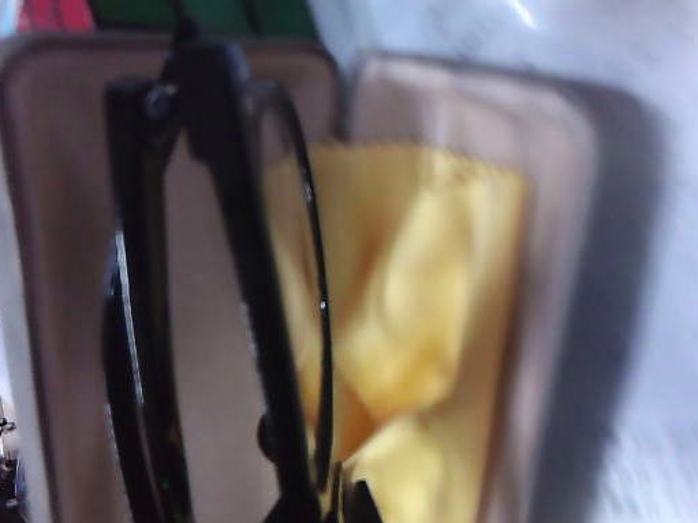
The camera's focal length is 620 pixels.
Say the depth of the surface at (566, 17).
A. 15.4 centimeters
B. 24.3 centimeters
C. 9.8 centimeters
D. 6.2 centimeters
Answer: C. 9.8 centimeters
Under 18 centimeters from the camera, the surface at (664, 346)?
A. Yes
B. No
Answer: A. Yes
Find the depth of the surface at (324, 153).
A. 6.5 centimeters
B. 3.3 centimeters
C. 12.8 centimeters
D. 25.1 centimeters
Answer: C. 12.8 centimeters
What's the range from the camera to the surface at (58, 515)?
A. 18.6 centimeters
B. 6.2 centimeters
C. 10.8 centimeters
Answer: C. 10.8 centimeters
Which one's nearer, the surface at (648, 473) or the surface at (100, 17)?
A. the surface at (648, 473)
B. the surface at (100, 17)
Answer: A. the surface at (648, 473)
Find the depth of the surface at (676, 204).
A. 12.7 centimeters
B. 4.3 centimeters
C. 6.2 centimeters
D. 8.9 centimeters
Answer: D. 8.9 centimeters
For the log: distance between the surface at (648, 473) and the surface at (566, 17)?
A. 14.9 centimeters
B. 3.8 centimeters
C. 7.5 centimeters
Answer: C. 7.5 centimeters
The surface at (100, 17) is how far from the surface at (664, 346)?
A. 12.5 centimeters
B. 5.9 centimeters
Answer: A. 12.5 centimeters
